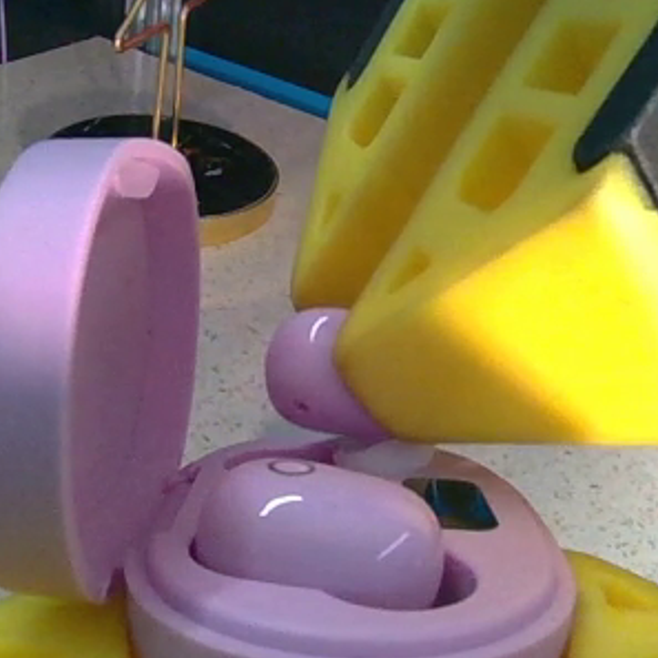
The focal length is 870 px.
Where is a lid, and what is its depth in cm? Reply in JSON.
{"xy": [67, 371], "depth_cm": 5.6}
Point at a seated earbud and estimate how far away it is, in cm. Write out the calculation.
Location: (289, 521)
Edge pixels: (204, 504), (444, 557)
Apparent span = sqrt((444 - 204)**2 + (557 - 504)**2) = 246 px
Actual span ~ 2.0 cm
Distance from the camera = focal length * actual span / apparent span = 870 * 2.0 / 246 = 7.1 cm
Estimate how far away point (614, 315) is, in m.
0.075
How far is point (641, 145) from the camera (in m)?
0.068
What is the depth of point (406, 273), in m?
0.088
